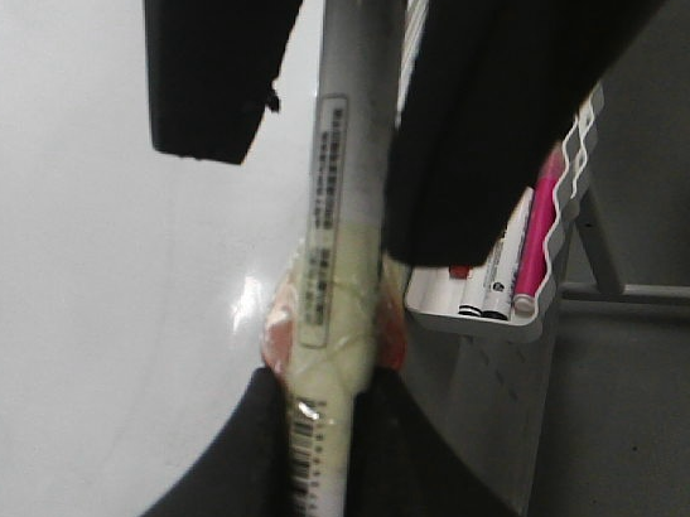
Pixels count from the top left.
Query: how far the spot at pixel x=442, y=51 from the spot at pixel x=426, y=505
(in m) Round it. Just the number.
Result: 0.05
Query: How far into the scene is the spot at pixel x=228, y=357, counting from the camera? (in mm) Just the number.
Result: 235
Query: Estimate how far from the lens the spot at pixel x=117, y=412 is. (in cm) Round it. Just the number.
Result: 22
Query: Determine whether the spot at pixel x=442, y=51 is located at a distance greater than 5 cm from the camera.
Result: Yes.
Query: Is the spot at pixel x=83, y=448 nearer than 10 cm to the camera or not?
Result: No.
